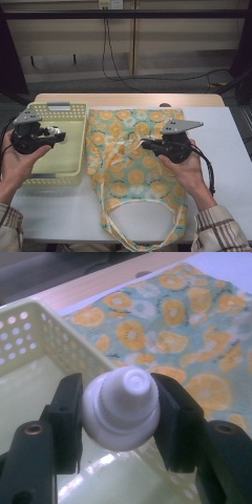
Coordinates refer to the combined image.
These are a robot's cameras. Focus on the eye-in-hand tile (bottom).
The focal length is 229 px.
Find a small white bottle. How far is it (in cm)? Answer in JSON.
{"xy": [122, 409], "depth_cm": 7.8}
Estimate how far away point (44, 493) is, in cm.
4.8
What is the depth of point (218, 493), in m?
0.063
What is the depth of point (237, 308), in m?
0.380
